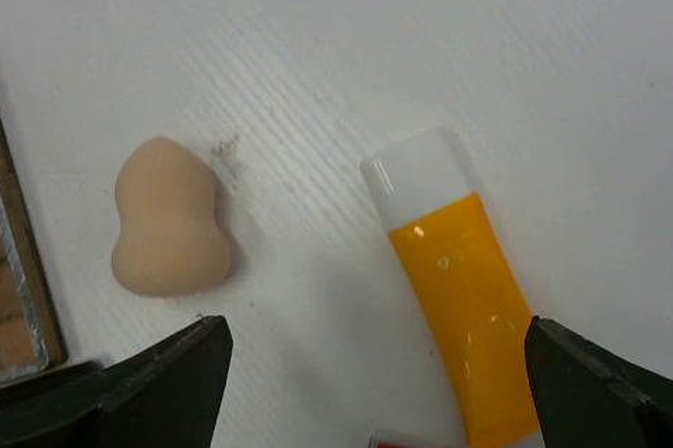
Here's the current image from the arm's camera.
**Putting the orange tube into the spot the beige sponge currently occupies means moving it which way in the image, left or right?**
left

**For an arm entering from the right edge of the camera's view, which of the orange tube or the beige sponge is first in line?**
the orange tube

